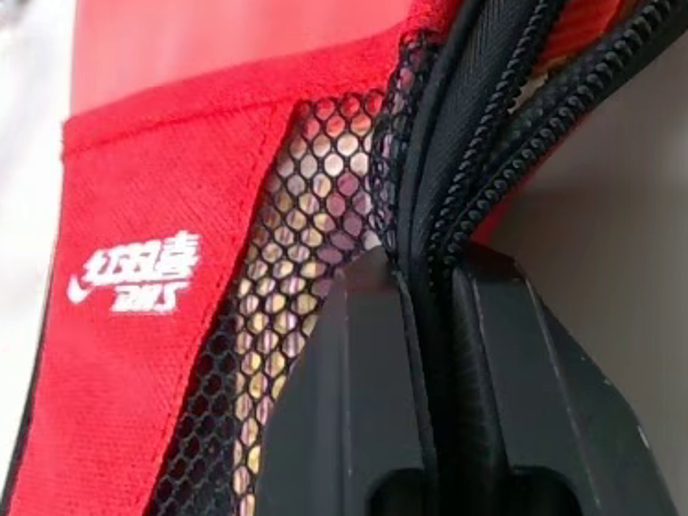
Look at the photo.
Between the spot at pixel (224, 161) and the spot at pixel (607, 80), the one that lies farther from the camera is the spot at pixel (224, 161).
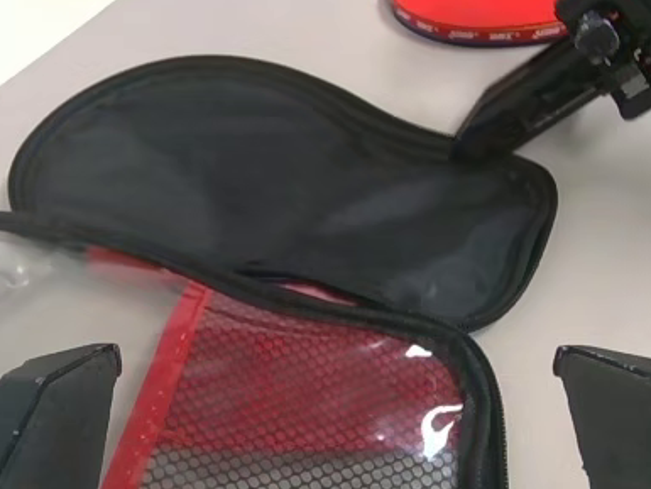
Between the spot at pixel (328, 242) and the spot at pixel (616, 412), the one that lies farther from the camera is the spot at pixel (328, 242).
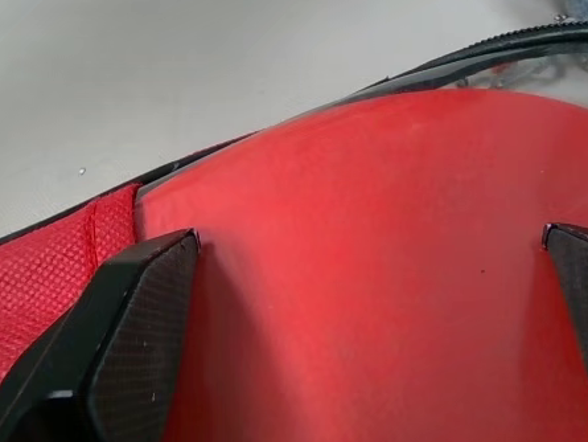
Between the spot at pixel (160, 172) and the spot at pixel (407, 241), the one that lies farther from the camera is the spot at pixel (160, 172).
